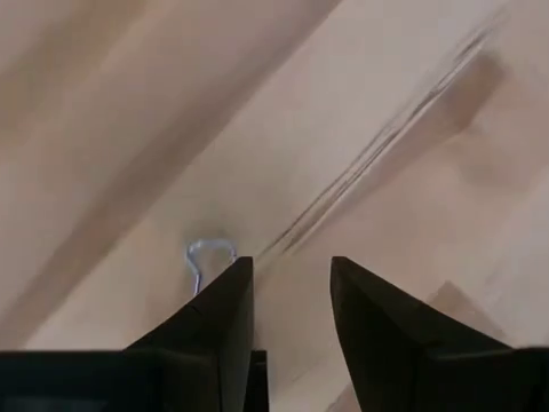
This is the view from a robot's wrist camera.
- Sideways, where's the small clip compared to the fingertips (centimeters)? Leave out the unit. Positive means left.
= +2.8
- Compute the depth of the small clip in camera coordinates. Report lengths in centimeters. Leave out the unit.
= 11.6
